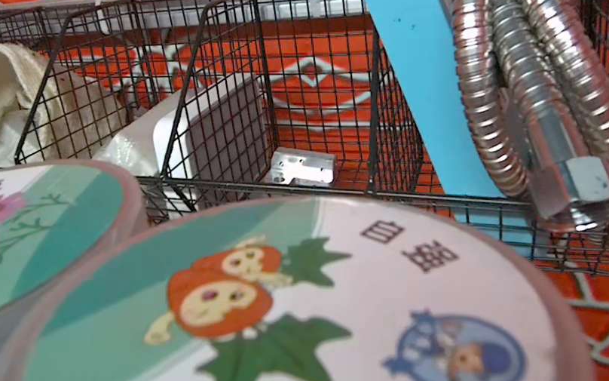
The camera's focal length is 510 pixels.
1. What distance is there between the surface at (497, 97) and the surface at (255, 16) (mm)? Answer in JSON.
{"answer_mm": 231}
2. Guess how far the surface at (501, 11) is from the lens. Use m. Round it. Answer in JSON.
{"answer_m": 0.17}
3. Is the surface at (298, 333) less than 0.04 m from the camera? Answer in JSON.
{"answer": false}
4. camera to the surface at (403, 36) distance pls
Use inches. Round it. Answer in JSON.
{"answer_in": 9}
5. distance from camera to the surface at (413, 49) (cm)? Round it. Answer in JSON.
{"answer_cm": 22}
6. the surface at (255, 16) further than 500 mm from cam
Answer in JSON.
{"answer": false}
